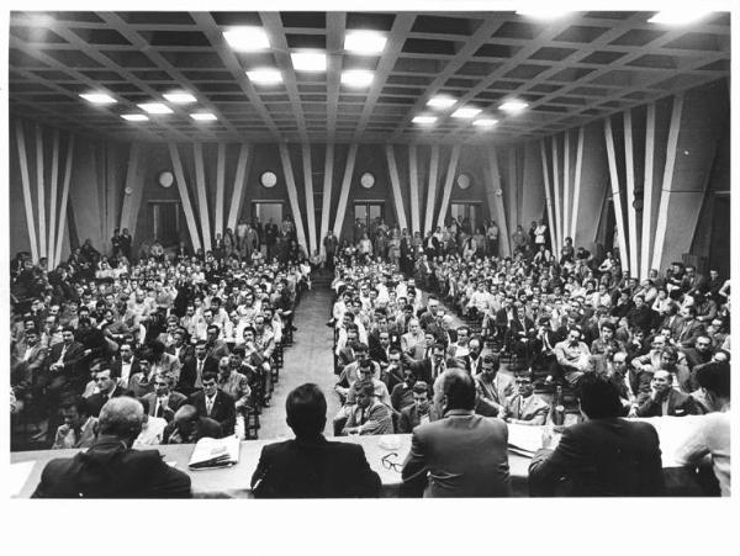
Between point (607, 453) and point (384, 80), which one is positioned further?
point (384, 80)

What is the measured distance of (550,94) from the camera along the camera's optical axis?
1208 centimetres

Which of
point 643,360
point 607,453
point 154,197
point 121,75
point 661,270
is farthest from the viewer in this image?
point 154,197

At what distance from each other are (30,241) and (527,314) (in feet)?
29.6

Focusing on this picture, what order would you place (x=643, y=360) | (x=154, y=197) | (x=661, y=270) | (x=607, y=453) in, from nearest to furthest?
(x=607, y=453)
(x=643, y=360)
(x=661, y=270)
(x=154, y=197)

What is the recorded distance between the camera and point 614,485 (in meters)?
3.20

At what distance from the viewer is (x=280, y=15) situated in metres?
7.61

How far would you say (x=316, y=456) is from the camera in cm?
310

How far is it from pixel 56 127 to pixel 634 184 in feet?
41.6

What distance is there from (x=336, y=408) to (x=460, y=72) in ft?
21.2

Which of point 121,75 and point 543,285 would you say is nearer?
point 121,75

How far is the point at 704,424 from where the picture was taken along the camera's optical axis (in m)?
3.41

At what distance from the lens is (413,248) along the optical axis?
59.2ft

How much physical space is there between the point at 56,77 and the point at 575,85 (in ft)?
30.9

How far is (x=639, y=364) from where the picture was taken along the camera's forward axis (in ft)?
25.3

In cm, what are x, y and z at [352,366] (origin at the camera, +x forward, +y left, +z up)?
(761, 23, -115)

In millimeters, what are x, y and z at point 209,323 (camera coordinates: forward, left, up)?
(10336, 2828, -802)

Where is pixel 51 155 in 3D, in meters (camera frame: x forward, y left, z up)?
(12.22, 6.62, 2.54)

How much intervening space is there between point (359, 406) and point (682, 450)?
126 inches

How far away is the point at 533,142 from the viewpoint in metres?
16.3

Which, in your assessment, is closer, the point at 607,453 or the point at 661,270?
the point at 607,453

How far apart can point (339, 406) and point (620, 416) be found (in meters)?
5.66

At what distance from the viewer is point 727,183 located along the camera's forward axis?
1096 centimetres
